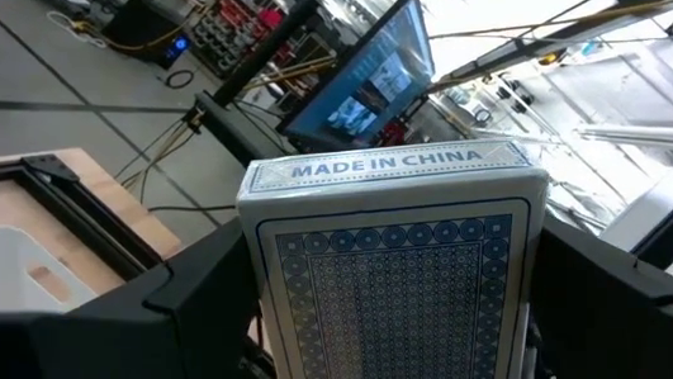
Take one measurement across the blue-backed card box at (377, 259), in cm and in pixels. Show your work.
Actual span: about 6.1 cm
Endpoints: (254, 259), (532, 259)
Span in pixels = 532 - 254 = 278 px
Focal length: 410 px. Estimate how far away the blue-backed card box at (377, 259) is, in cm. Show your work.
Distance from the camera = focal length * actual span / span in pixels = 410 * 6.1 / 278 = 9.0 cm
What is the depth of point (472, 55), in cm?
404.7
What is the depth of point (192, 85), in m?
4.719
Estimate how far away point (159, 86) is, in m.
4.148
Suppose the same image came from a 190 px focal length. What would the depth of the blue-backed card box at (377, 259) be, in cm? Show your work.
Distance from the camera = focal length * actual span / span in pixels = 190 * 6.1 / 278 = 4.2 cm
